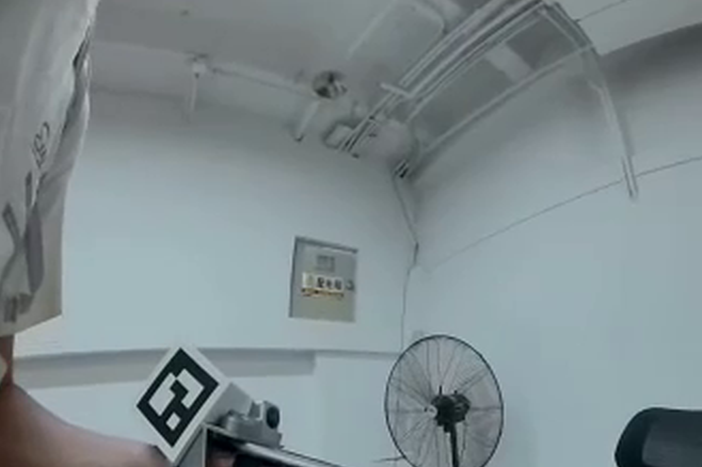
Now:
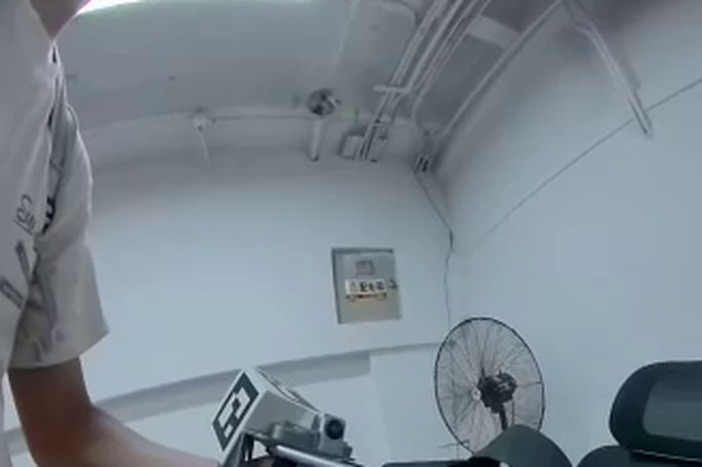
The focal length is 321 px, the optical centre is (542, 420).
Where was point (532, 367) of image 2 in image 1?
[493, 392]
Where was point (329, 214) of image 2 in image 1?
[300, 200]
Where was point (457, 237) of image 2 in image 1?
[423, 250]
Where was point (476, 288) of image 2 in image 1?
[433, 304]
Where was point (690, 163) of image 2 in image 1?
[665, 230]
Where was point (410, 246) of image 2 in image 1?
[375, 250]
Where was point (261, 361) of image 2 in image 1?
[199, 344]
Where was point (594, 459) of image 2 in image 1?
out of view
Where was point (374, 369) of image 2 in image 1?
[318, 371]
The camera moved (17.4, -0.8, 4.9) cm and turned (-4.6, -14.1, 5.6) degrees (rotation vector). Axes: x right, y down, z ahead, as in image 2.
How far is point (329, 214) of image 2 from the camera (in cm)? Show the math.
In image 1: (300, 200)
Lens distortion: too large to triangulate
Depth ≈ 183.6 cm
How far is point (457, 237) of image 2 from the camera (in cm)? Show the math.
In image 1: (423, 250)
Lens distortion: too large to triangulate
Depth ≈ 230.5 cm
